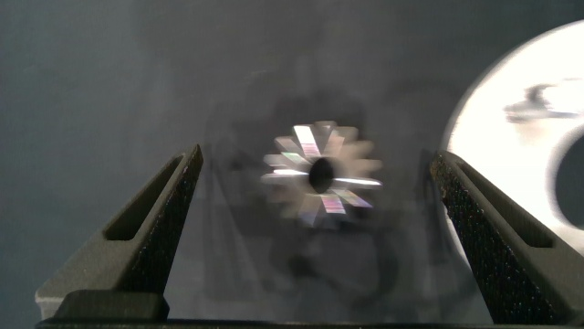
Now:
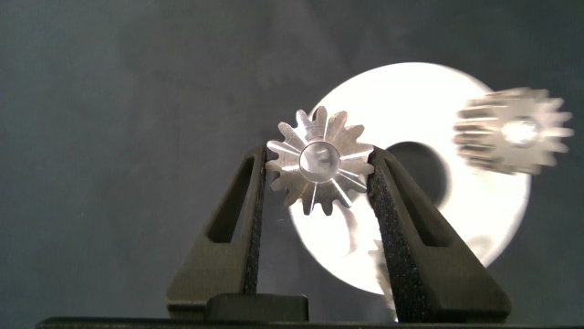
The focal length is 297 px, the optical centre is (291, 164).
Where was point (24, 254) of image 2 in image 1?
[70, 157]
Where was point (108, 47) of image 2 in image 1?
out of view
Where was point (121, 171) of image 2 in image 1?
[232, 75]
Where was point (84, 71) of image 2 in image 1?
out of view
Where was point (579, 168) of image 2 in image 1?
out of view
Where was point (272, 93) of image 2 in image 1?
[456, 21]
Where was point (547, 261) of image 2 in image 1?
out of view
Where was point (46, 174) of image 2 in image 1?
[128, 55]
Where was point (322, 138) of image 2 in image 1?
moved
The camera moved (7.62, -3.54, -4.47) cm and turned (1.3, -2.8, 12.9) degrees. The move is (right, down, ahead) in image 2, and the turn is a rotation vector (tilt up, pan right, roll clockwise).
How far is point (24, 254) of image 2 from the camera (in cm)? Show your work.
Same point in image 1: (70, 157)
Lens distortion: small
Corrected for the turn = (70, 157) rotated by (-1.3, 2.8, -12.9) degrees = (96, 210)
Parallax in x = 96 - 24 = 72 px
Pixels from centre = 96 - 291 = -195 px
Depth = (focal length * move right - pixels from centre * move ahead) / parallax = (297 * 7.62 - (-195) * (-4.47)) / 72 = (2263.14 - 871.65) / 72 = 1391.49 / 72 = 19.3 cm
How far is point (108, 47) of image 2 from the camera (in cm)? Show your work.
Same point in image 1: out of view, so can't triangulate
Estimated depth ≈ 17.4 cm
